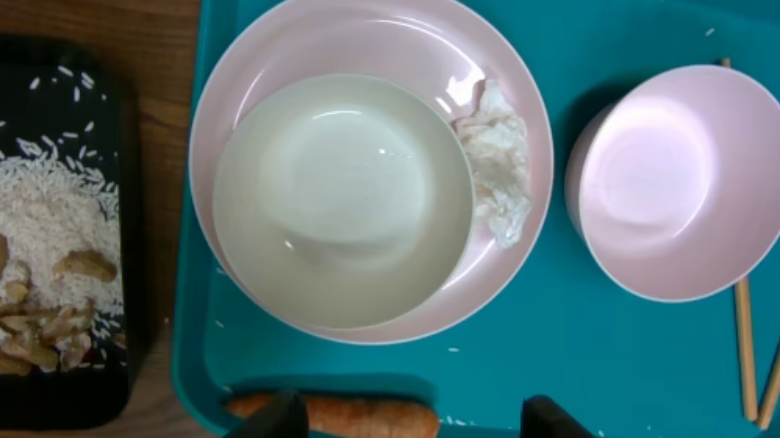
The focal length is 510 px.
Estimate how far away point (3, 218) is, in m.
0.254
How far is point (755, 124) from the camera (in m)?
0.261
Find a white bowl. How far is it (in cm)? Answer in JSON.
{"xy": [343, 188], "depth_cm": 27.5}
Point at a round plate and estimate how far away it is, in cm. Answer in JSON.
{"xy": [380, 28], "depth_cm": 25.7}
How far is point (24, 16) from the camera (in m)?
0.245
